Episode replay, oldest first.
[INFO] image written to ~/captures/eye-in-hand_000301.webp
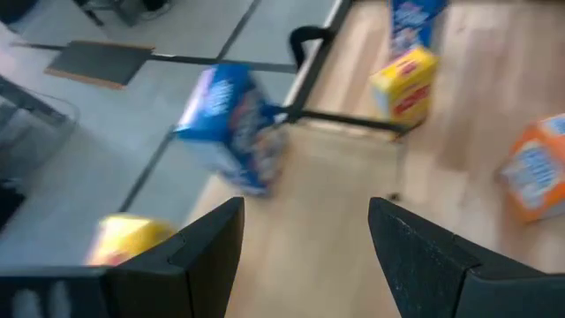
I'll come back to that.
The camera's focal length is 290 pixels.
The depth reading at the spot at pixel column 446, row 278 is 6 cm.
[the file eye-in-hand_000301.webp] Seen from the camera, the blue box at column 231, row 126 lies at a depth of 22 cm.
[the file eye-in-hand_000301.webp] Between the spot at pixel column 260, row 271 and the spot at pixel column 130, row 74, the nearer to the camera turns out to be the spot at pixel column 260, row 271.
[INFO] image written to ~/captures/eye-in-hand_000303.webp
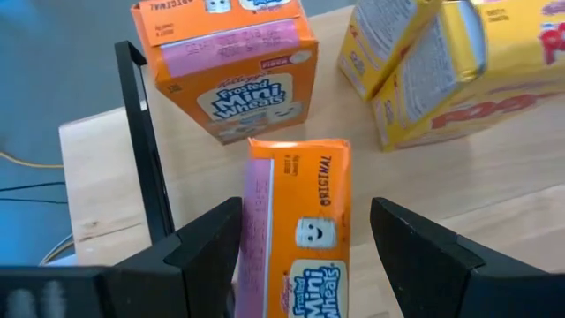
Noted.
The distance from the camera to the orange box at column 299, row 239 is 9 cm.
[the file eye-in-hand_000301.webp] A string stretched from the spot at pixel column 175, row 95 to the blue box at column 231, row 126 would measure 213 cm.
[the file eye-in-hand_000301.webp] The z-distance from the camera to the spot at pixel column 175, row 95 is 215 cm.
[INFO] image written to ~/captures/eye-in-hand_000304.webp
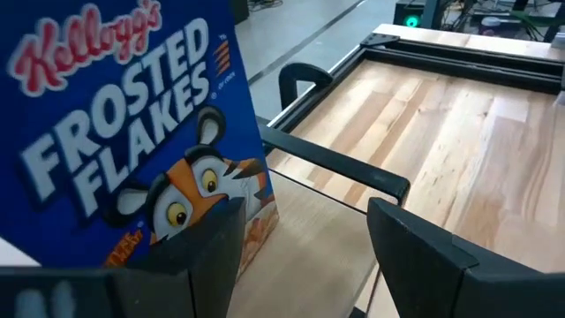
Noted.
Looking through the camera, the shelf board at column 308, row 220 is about 15 cm away.
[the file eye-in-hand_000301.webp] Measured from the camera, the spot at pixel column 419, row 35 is 45 cm away.
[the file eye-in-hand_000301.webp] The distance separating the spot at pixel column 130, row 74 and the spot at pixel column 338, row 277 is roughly 279 cm.
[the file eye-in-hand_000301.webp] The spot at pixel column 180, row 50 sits 245 cm from the camera.
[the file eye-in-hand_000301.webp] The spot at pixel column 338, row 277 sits 25 cm from the camera.
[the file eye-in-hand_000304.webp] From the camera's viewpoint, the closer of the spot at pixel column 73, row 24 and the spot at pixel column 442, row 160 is the spot at pixel column 73, row 24.
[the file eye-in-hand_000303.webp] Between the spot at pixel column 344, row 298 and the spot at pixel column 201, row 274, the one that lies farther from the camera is the spot at pixel column 344, row 298.
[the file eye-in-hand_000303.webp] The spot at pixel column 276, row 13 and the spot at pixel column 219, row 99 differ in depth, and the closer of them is the spot at pixel column 276, row 13.
